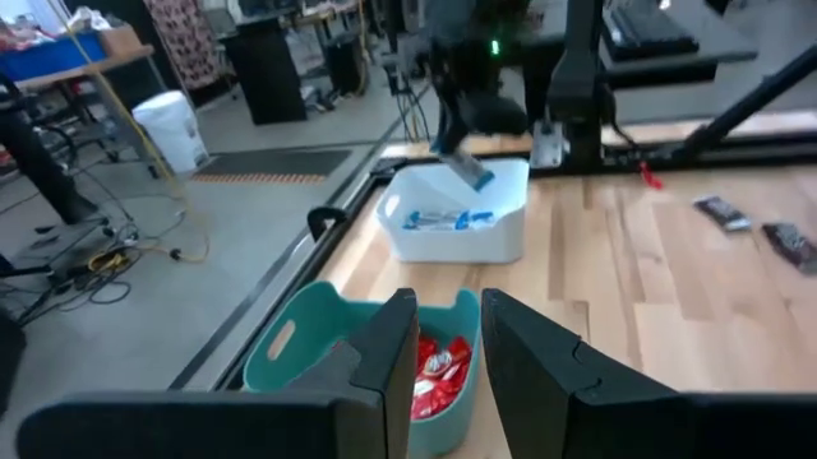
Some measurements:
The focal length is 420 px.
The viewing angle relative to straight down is 56°.
